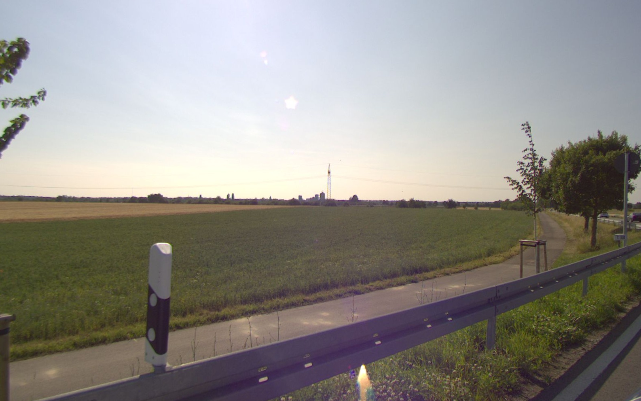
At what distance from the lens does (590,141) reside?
39911 millimetres

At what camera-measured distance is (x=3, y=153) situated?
3805 millimetres

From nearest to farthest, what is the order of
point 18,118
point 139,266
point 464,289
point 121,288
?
point 18,118, point 121,288, point 464,289, point 139,266

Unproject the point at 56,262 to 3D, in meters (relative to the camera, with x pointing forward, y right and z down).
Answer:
(18.31, -12.37, 2.79)

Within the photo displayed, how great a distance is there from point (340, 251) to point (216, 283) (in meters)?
11.8

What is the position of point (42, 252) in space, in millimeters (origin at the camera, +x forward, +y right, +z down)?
(22884, -16255, 2915)

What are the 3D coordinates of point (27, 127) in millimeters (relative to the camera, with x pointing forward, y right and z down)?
(4127, -3079, -733)

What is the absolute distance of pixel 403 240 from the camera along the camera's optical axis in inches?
1369

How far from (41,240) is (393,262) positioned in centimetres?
2530

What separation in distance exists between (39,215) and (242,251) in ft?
213

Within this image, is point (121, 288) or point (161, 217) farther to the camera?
point (161, 217)

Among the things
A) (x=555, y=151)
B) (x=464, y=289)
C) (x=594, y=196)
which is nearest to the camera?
(x=464, y=289)

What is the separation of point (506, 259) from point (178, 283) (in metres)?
21.5

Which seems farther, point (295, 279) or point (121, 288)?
point (295, 279)

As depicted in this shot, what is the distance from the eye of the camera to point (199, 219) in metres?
65.6

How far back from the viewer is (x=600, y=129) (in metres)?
39.7

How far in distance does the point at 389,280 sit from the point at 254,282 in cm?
620

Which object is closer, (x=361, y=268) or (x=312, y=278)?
(x=312, y=278)

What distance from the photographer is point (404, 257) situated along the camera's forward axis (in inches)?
962

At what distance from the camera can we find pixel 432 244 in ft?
107

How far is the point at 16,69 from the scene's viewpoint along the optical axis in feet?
11.6

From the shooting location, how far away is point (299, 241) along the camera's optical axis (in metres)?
32.5

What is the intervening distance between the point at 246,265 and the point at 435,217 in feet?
205
